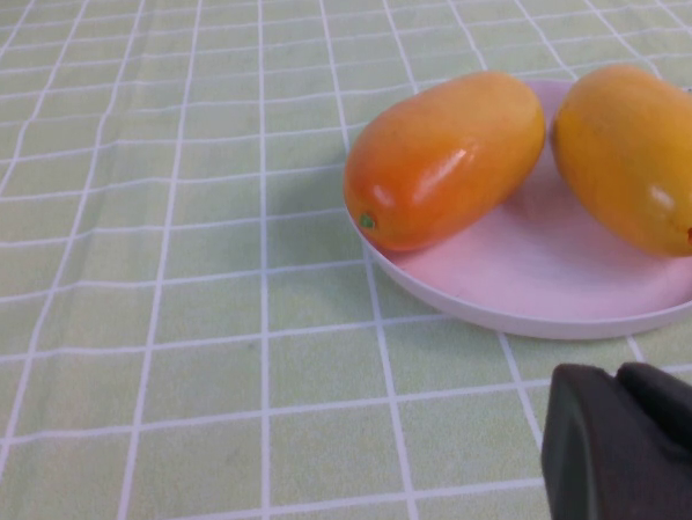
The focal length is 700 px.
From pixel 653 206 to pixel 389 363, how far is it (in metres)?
0.119

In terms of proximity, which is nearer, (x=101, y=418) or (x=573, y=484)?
(x=573, y=484)

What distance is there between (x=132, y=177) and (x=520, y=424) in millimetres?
250

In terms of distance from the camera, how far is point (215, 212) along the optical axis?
36.0cm

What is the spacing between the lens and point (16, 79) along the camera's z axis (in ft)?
1.605

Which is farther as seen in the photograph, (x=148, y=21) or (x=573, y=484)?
(x=148, y=21)

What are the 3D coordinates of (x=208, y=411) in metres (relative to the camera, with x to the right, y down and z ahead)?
(-0.052, 0.058, 0.266)

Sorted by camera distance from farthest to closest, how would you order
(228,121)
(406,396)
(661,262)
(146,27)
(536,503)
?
1. (146,27)
2. (228,121)
3. (661,262)
4. (406,396)
5. (536,503)

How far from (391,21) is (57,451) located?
38.6 cm

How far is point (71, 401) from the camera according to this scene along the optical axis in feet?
0.901

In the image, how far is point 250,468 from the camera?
0.246m

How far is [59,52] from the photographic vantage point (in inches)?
20.36

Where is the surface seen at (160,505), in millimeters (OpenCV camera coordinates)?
(-63, 84, 238)

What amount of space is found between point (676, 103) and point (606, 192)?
1.86 inches

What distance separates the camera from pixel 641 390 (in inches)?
3.92

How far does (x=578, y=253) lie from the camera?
31.5 centimetres

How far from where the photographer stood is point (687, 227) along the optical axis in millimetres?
271

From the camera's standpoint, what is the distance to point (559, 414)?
10.6 cm

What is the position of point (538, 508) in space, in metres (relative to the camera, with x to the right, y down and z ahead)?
(0.062, 0.080, 0.227)

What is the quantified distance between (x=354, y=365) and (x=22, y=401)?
13.2 centimetres

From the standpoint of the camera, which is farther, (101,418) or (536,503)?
(101,418)

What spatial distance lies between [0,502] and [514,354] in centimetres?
19.6

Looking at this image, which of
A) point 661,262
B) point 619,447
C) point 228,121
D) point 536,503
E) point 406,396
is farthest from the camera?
point 228,121
